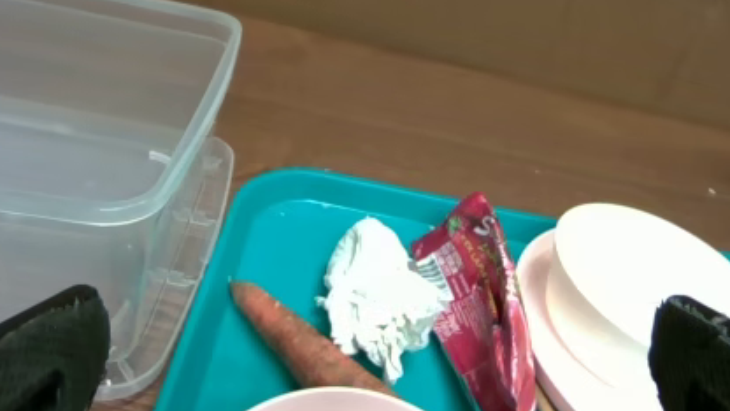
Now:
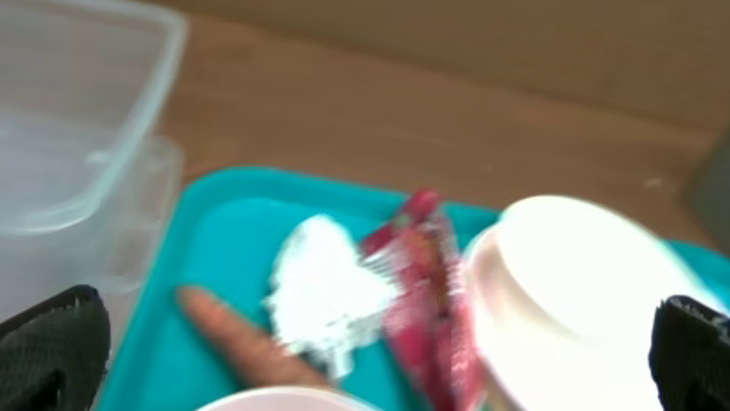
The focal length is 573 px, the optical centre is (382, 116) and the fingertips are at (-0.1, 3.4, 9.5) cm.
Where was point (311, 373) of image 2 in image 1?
[365, 374]
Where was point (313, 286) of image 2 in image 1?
[366, 287]
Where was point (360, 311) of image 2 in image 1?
[412, 314]
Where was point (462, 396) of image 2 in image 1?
[516, 404]
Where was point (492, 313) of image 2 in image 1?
[545, 321]
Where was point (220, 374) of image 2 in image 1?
[275, 372]
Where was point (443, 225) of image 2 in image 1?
[494, 231]
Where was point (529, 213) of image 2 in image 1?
[584, 220]
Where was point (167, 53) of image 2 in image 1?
[228, 54]
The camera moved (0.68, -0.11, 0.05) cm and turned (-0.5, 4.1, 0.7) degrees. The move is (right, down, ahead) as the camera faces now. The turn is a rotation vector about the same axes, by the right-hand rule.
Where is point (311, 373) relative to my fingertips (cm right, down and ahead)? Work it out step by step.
In image 1: (365, 374)
Lens distortion: small
Corrected for the turn = (365, 374) rotated by (0.5, -4.1, -0.7) degrees = (327, 370)
Disparity in x = 327 - 311 = 16 px
Pixels from centre = 327 - 382 = -55 px
Depth = (focal length × move right - pixels from centre × move ahead) / disparity = (573 × 0.68 - (-55) × 0.05) / 16 = (389.64 - (-2.75)) / 16 = 392.39 / 16 = 24.5 cm
Right of the camera = (x - centre x) × depth / focal length = (311 - 382) × 24.5 / 573 = -3.0 cm
Down from the camera = (y - centre y) × depth / focal length = (373 - 116) × 24.5 / 573 = 11.0 cm
From the fingertips = (right, down, depth) - fingertips = (-3.0, 11.0, 24.5) - (-0.1, 3.4, 9.5) = (-2.9, 7.6, 15.0) cm
Between the fingers? no
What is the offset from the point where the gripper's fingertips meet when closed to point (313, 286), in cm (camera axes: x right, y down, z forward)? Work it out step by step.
In image 1: (366, 287)
Lens distortion: small
Corrected for the turn = (366, 287) rotated by (0.5, -4.1, -0.7) degrees = (327, 283)
Disparity in x = 327 - 313 = 14 px
Pixels from centre = 327 - 382 = -55 px
Depth = (focal length × move right - pixels from centre × move ahead) / disparity = (573 × 0.68 - (-55) × 0.05) / 14 = (389.64 - (-2.75)) / 14 = 392.39 / 14 = 28.0 cm
Right of the camera = (x - centre x) × depth / focal length = (313 - 382) × 28.0 / 573 = -3.4 cm
Down from the camera = (y - centre y) × depth / focal length = (286 - 116) × 28.0 / 573 = 8.3 cm
From the fingertips = (right, down, depth) - fingertips = (-3.4, 8.3, 28.0) - (-0.1, 3.4, 9.5) = (-3.3, 4.9, 18.5) cm
Between the fingers? no
